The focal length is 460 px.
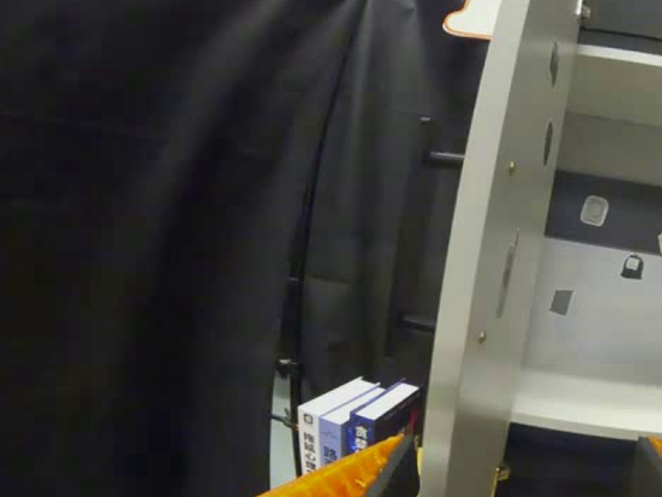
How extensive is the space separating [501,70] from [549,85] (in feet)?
0.386

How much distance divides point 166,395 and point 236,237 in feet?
0.969

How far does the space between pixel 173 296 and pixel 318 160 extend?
0.366 metres

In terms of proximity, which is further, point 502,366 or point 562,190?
point 562,190

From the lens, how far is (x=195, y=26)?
19.87 inches

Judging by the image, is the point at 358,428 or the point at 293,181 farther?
the point at 293,181

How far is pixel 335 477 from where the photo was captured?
4.66 inches

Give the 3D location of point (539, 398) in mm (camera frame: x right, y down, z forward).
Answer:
(211, 188, 424)

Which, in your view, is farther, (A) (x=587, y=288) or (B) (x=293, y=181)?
(B) (x=293, y=181)

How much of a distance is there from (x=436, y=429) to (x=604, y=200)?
1.809 feet

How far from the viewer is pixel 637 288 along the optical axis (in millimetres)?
547

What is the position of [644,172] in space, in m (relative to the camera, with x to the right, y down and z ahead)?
(0.450, -0.135, 0.538)

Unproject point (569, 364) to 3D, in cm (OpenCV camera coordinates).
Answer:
(32.6, 19.4, 55.7)

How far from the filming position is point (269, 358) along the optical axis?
2.545ft

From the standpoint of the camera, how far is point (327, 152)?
799 millimetres

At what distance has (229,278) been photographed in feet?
2.334

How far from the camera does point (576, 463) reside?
524mm

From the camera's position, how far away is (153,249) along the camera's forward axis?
0.576 m

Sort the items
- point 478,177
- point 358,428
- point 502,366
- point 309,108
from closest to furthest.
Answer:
point 478,177, point 502,366, point 358,428, point 309,108

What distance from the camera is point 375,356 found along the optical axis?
84.5 cm

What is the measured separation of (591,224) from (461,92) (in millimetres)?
342

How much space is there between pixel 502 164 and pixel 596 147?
523mm

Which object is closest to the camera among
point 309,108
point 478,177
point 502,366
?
point 478,177
